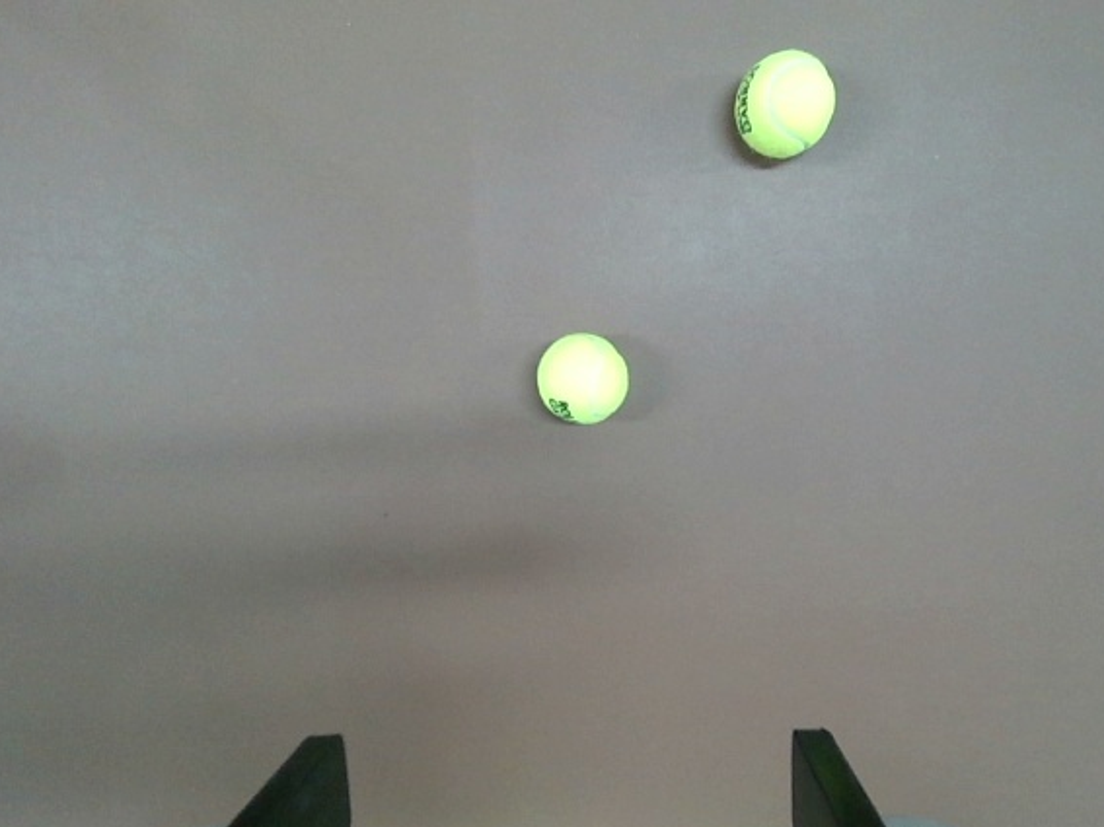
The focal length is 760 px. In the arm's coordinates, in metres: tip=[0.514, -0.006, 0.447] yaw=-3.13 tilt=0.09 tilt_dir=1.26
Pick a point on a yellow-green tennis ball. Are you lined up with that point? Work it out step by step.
Yellow-green tennis ball: pixel (583, 370)
Where the gripper would land: (616, 433)
Gap right in the image ≈ -0.022 m
Gap up in the image ≈ 0.053 m
Image right, in the arm's axes = (cos(yaw), sin(yaw)) = (cos(-3.13), sin(-3.13)) = (-1.000, -0.012)
Image up, in the arm's axes = (-sin(yaw), cos(yaw)) = (0.012, -1.000)
Move = gap right × image right + gap up × image up = -0.022 × (-1.000, -0.012) + 0.053 × (0.012, -1.000) = (0.023, -0.053) m
Goal = tip + move = (0.514, -0.006) + (0.023, -0.053) = (0.537, -0.059) m
Length of the move = √(0.023² + (-0.053)²) = 0.058 m
Lined up (within 0.02 m)? 0.058 ≥ 0.02, so no
